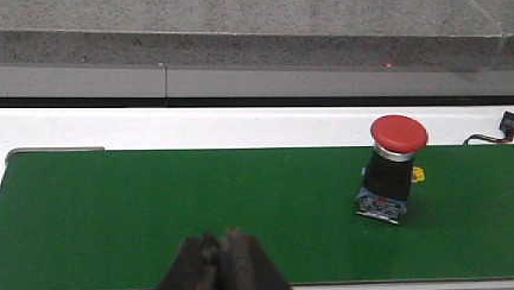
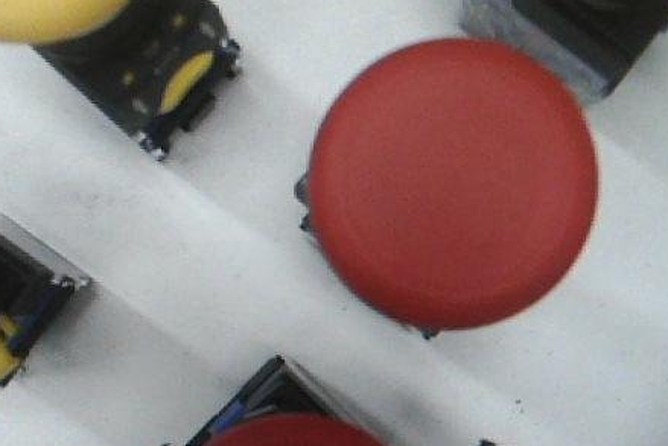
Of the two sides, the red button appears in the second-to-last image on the right.
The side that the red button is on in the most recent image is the right.
